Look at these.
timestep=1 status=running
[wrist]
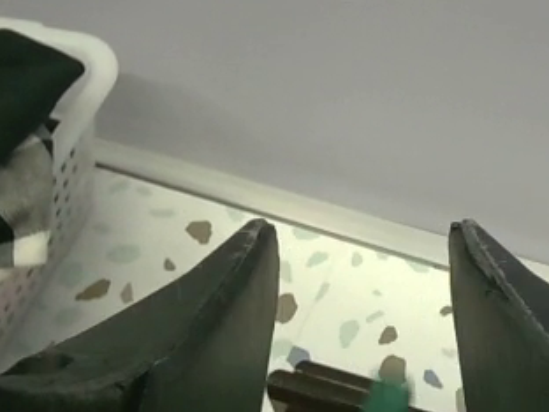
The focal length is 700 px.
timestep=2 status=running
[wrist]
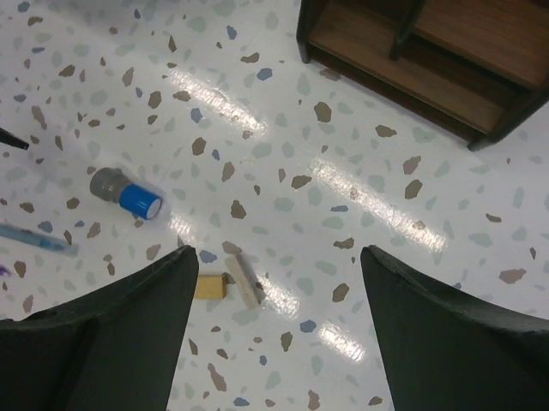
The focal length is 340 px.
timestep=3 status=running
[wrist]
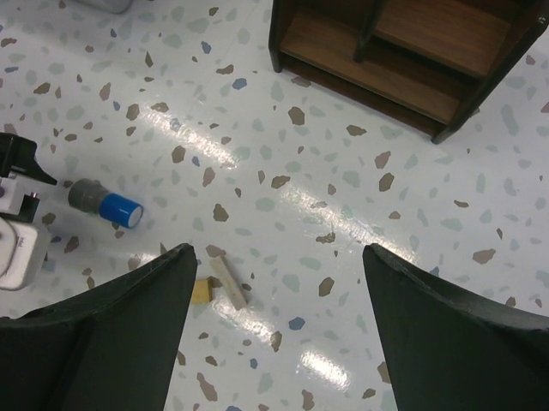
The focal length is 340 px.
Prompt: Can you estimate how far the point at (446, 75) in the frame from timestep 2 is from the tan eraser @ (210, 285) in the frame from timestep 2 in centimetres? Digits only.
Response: 27.9

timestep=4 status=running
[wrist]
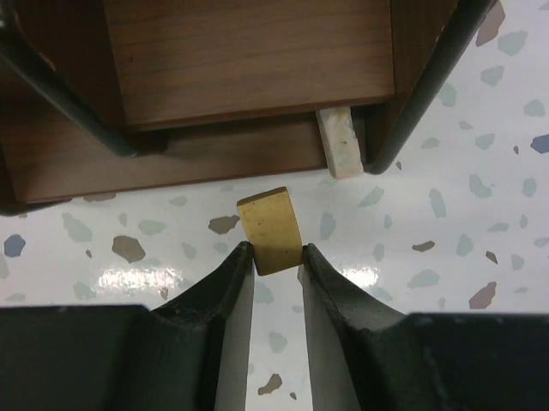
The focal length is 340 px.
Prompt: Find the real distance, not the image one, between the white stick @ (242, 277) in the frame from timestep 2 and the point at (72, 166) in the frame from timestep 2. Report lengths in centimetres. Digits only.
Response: 22.9

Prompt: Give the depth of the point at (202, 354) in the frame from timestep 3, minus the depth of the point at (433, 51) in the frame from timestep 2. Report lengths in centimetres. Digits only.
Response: 6.3

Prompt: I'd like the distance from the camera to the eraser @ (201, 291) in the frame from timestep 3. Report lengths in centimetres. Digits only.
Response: 32.6

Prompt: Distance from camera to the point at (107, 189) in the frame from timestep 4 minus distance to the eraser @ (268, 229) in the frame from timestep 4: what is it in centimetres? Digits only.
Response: 2.2

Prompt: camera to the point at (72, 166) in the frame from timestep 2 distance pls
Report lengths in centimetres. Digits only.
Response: 36.8

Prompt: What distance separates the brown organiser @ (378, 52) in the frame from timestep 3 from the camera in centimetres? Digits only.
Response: 30.2

